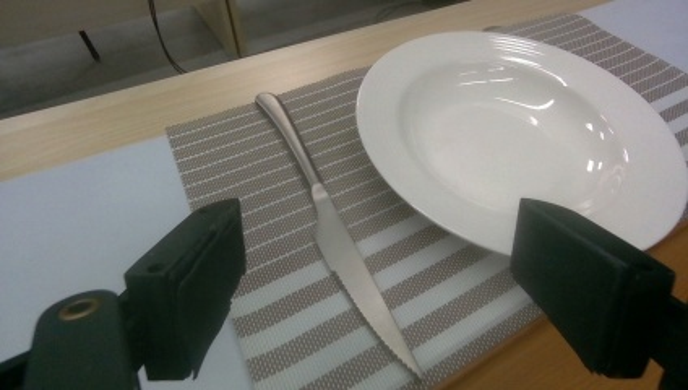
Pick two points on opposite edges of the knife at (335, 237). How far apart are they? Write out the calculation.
True size ≈ 2.1 cm
Endpoints: (318, 247), (348, 231)
Size in the image = √((348 - 318)² + (247 - 231)²) = 34 px
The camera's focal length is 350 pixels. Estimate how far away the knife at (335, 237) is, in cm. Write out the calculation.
Distance = focal length × true size / size in the image = 350 × 2.1 / 34 = 21.6 cm
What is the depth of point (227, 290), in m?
0.09
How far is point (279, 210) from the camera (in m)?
0.23
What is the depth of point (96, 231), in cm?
21.3
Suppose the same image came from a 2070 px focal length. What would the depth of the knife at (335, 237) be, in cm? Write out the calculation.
Distance = focal length × true size / size in the image = 2070 × 2.1 / 34 = 127.9 cm
